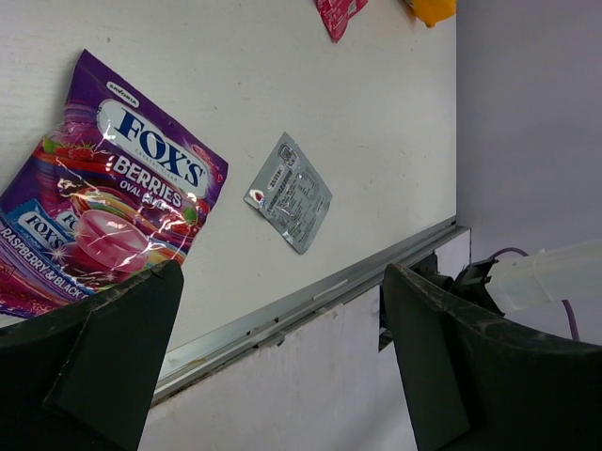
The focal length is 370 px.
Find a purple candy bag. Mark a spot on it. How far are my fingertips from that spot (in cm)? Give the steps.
Where the fingertips would meet: pixel (280, 270), depth ≈ 14.9 cm
Purple candy bag: pixel (114, 194), depth ≈ 23.5 cm
Forward = object depth - fingertip depth = 23.5 - 14.9 = 8.6 cm
Right of the fingertips ≈ -11.0 cm
Down from the fingertips ≈ -3.9 cm
Straight-line distance = √(forward² + right² + down²) = √(8.6² + (-11.0)² + (-3.9)²) = 14.5 cm
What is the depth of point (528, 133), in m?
0.705
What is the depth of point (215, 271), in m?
0.336
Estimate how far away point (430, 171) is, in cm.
66.2
